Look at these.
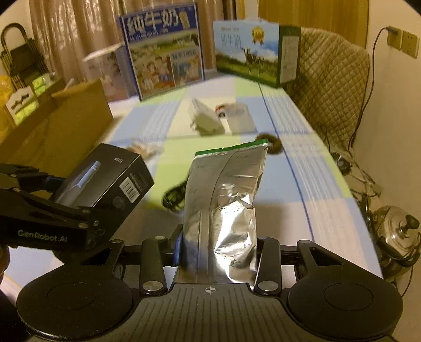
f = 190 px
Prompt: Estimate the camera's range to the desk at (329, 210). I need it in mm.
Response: 242

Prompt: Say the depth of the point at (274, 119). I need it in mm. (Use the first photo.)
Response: 413

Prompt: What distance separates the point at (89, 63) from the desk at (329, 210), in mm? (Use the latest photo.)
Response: 734

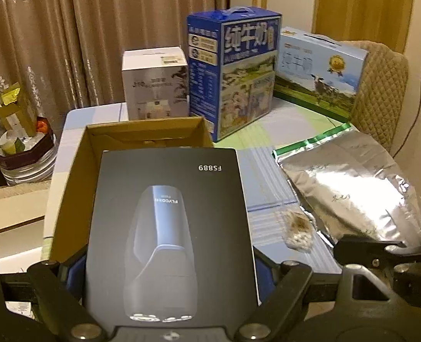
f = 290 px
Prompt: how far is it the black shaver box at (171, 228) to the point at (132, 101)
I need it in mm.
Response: 527

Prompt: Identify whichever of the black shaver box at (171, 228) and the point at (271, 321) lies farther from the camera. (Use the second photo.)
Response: black shaver box at (171, 228)

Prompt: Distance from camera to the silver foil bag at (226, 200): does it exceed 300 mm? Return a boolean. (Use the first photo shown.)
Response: false

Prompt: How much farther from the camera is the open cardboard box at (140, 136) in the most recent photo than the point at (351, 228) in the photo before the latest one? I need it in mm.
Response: 286

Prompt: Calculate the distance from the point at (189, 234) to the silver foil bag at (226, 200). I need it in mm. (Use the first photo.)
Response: 29

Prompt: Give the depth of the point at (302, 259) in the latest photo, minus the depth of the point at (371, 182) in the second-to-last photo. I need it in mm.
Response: -211

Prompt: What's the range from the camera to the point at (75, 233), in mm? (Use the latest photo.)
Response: 367

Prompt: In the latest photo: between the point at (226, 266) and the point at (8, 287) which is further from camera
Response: point at (226, 266)

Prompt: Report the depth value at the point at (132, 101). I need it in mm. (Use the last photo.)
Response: 594

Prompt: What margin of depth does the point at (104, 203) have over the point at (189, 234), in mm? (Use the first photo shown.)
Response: 49

